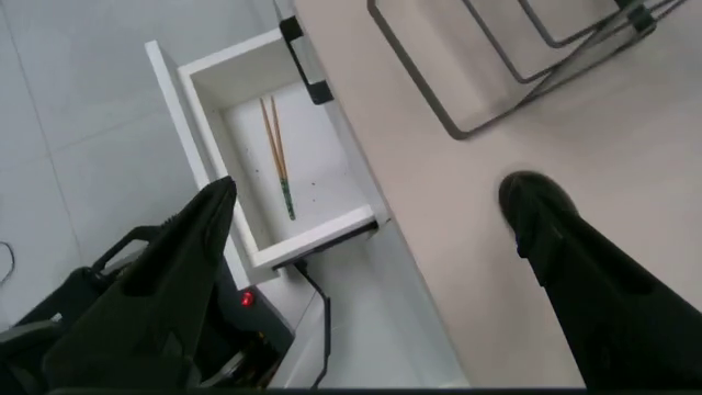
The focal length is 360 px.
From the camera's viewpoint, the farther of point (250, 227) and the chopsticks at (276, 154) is the chopsticks at (276, 154).
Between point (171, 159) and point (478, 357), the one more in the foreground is point (478, 357).
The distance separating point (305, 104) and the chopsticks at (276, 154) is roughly 10.6 cm.
